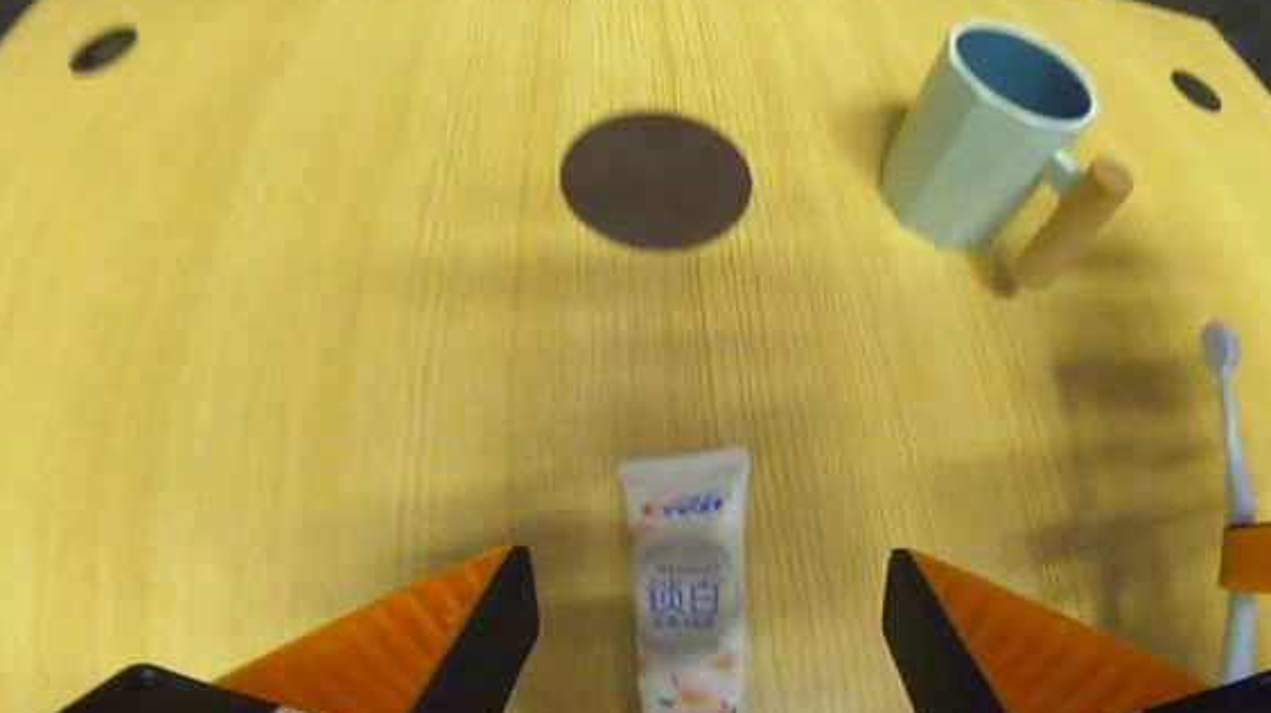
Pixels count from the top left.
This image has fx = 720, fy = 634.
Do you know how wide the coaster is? 3.4 inches
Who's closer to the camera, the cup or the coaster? the cup
